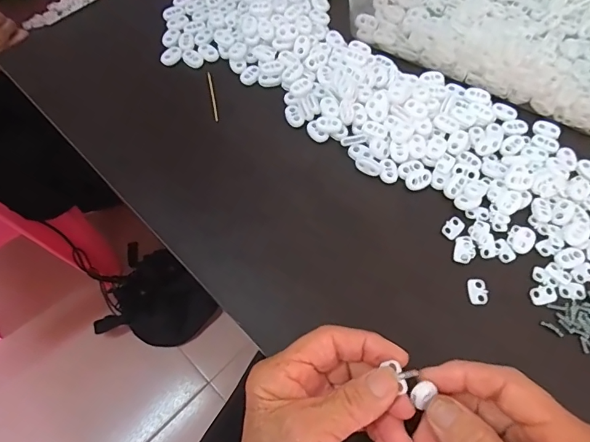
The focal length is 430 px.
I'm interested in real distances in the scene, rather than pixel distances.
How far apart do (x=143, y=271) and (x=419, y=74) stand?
82.0 cm

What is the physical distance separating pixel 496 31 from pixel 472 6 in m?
0.050

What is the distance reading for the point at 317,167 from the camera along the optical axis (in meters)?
0.368

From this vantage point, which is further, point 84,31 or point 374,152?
point 84,31

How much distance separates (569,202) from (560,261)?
5.3 centimetres

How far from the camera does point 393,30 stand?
42.3 centimetres

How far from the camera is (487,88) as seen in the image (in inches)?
15.55

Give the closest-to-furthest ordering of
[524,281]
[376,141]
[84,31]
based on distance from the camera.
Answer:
[524,281] → [376,141] → [84,31]

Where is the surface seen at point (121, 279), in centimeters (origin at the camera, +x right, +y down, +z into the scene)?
(-41.2, 13.8, 103.3)

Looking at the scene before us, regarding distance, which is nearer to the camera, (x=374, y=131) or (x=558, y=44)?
(x=374, y=131)

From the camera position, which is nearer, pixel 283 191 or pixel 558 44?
pixel 283 191

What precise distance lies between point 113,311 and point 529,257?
0.966m

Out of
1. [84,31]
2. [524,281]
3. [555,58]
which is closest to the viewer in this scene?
[524,281]

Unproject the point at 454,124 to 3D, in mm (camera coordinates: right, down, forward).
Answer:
(138, -84, 376)

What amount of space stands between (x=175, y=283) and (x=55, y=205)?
1.001 feet

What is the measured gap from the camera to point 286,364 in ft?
0.768

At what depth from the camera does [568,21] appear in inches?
17.05

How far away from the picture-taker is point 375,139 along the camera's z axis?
1.181 ft

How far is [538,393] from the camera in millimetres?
213

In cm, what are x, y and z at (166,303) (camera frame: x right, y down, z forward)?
(-29.7, 19.2, 100.7)

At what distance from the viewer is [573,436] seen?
0.659 feet

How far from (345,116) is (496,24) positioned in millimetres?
188

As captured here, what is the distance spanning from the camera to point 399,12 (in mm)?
436
